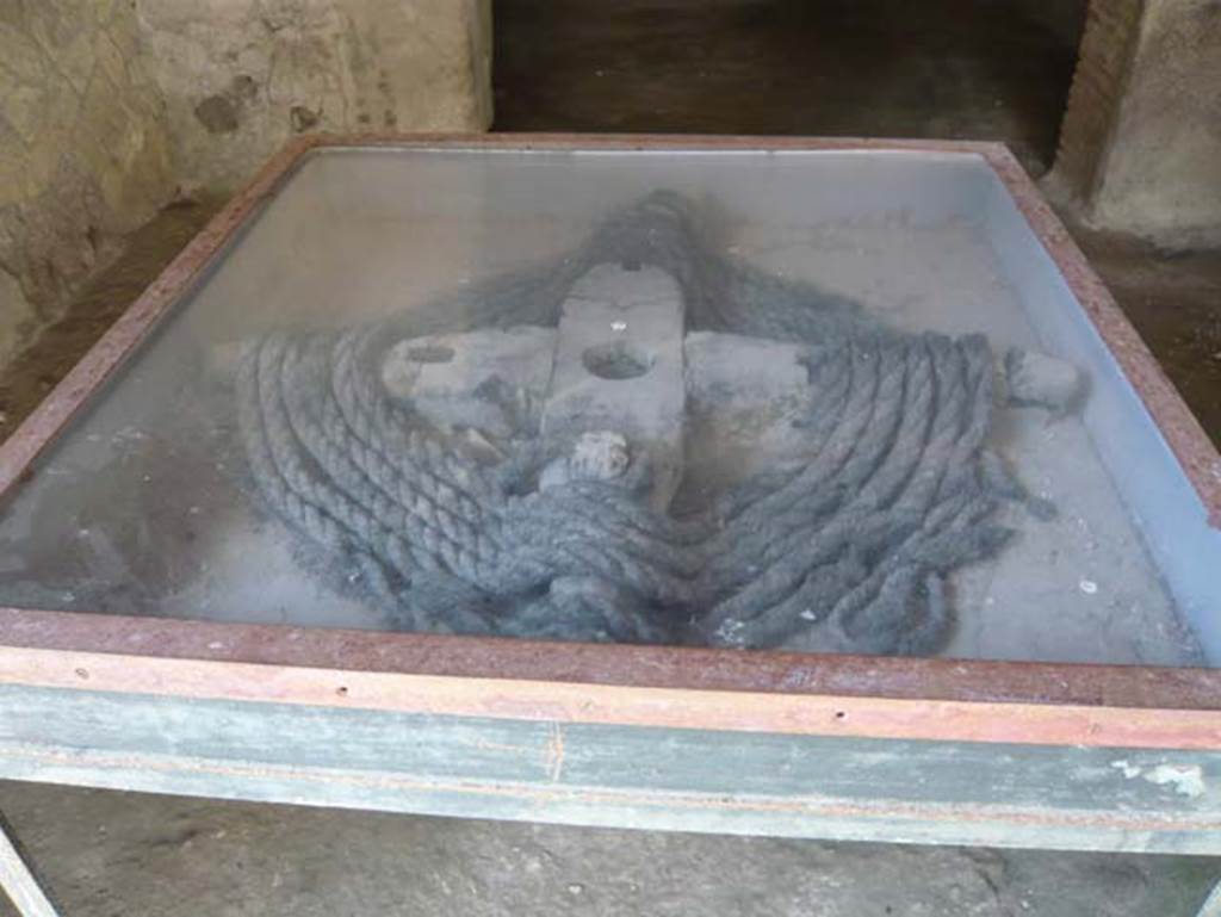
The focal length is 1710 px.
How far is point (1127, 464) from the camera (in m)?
1.788
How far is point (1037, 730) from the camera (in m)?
1.459
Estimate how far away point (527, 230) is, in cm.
229.5
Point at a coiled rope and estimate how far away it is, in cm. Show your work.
Position in the image: (599, 533)
Endpoints: (250, 460), (1008, 491)
Apparent size = √((1008 - 250)² + (491 - 460)²) = 759 px
Real size ≈ 78.0 cm
Depth = focal length × real size / apparent size = 1710 × 78.0 / 759 = 175.7 cm
